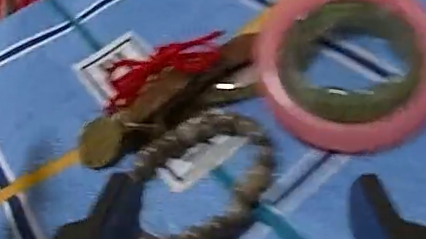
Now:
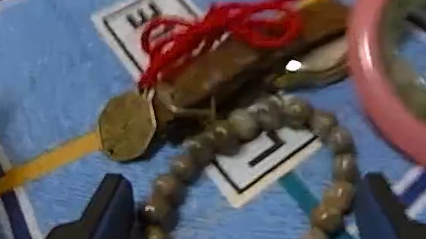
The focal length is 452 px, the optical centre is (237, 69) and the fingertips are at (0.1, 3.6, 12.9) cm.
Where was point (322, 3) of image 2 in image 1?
[245, 36]
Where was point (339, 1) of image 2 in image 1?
[257, 34]
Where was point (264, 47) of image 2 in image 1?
[193, 73]
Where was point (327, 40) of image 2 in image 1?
[245, 64]
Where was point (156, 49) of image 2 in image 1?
[117, 83]
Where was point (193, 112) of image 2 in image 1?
[144, 126]
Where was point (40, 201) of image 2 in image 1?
[39, 204]
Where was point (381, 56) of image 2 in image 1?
[282, 69]
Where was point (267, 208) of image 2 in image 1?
[201, 191]
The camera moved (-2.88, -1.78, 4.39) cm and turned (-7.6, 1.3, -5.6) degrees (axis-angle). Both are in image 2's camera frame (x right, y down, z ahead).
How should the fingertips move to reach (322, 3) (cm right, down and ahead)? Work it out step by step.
Match in image 1: (245, 36)
Lens distortion: small
Corrected for the turn = (245, 36) rotated by (7.6, -1.3, 5.6) degrees = (241, -25)
Parallax in x = 241 - 322 = -81 px
Pixels from centre = 241 - 237 = 4 px
Depth = (focal length * move right - pixels from centre * move ahead) / parallax = (452 * (-2.88) - 4 * 4.39) / (-81) = (-1301.76 - 17.56) / (-81) = -1319.32 / (-81) = 16.3 cm
Right of the camera = (x - centre x) * depth / focal length = (322 - 237) * 16.3 / 452 = 3.1 cm
Down from the camera = (y - centre y) * depth / focal length = (3 - 69) * 16.3 / 452 = -2.4 cm
From the fingertips = (right, down, depth) - fingertips = (3.1, -2.4, 16.3) - (0.1, 3.6, 12.9) = (3.0, -6.0, 3.4) cm
Would closing now pinch that exact spot? no
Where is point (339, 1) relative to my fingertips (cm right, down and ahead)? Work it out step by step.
Match in image 1: (257, 34)
Lens distortion: small
Corrected for the turn = (257, 34) rotated by (7.6, -1.3, 5.6) degrees = (253, -25)
Parallax in x = 253 - 339 = -86 px
Pixels from centre = 253 - 237 = 16 px
Depth = (focal length * move right - pixels from centre * move ahead) / parallax = (452 * (-2.88) - 16 * 4.39) / (-86) = (-1301.76 - 70.24) / (-86) = -1372 / (-86) = 16.0 cm
Right of the camera = (x - centre x) * depth / focal length = (339 - 237) * 16.0 / 452 = 3.6 cm
Down from the camera = (y - centre y) * depth / focal length = (1 - 69) * 16.0 / 452 = -2.4 cm
From the fingertips = (right, down, depth) - fingertips = (3.6, -2.4, 16.0) - (0.1, 3.6, 12.9) = (3.5, -6.0, 3.1) cm
Would closing now pinch that exact spot? no
